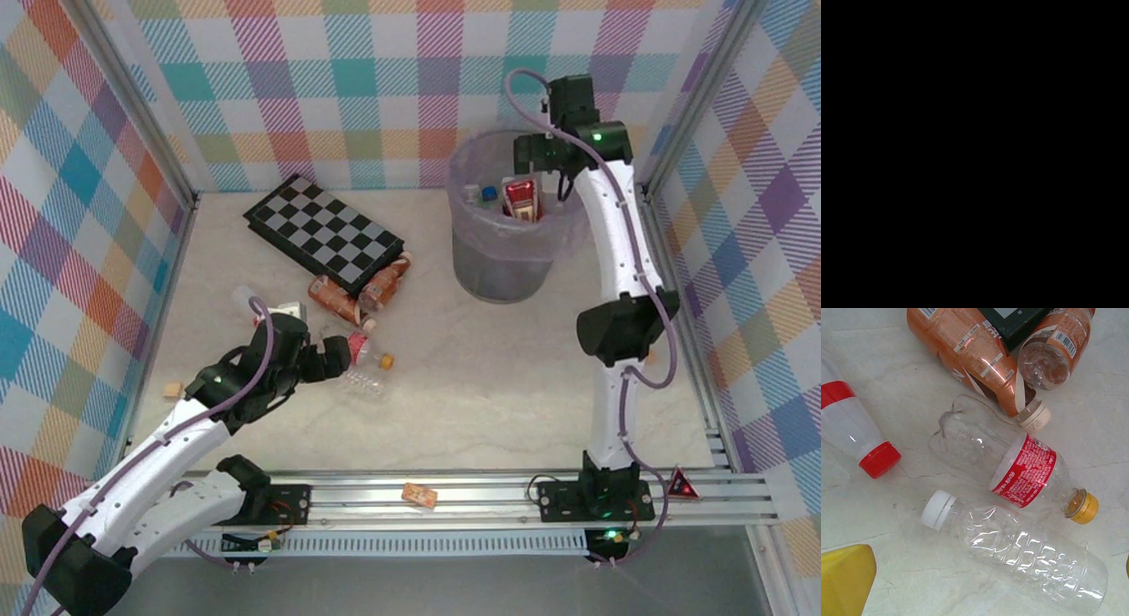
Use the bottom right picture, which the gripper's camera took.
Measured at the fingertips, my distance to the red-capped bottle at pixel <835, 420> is 16.7 cm.
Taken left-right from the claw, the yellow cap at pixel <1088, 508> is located 7.9 cm to the right.
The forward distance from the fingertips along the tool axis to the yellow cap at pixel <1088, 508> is 11.5 cm.
